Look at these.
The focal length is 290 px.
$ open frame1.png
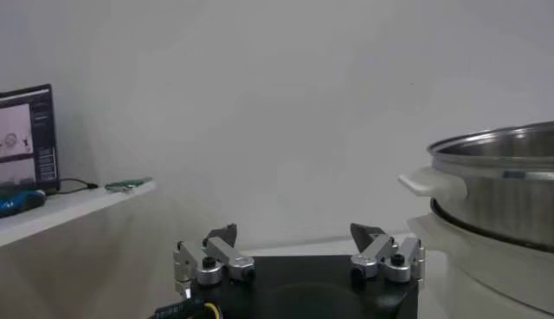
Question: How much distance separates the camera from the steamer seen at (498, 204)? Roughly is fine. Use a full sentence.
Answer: By my estimate, the steamer seen at (498, 204) is 24 centimetres from the camera.

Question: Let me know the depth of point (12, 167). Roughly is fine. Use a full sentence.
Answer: The photo places point (12, 167) at a depth of 67 centimetres.

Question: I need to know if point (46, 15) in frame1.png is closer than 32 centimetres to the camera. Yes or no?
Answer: no

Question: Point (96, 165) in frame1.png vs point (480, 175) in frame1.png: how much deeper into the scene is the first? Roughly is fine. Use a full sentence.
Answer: Along the optical axis, point (96, 165) in frame1.png lies beyond point (480, 175) in frame1.png by 49 centimetres.

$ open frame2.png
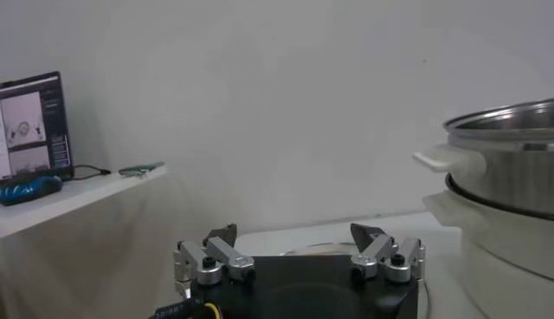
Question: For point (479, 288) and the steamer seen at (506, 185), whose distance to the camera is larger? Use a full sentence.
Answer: Between point (479, 288) and the steamer seen at (506, 185), the more distant from the lens is point (479, 288).

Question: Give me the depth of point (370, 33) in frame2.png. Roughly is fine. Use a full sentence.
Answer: The depth of point (370, 33) in frame2.png is 59 centimetres.

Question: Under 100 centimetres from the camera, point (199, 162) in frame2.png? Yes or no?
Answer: yes

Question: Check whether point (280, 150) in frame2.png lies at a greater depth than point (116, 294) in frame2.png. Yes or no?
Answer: no

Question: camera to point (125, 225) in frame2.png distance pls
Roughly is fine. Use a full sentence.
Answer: Measured from the camera, point (125, 225) in frame2.png is 78 centimetres away.

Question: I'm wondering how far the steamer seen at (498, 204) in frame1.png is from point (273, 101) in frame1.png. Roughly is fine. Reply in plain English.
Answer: Straight-line distance, point (273, 101) in frame1.png to the steamer seen at (498, 204) in frame1.png: 49 centimetres.

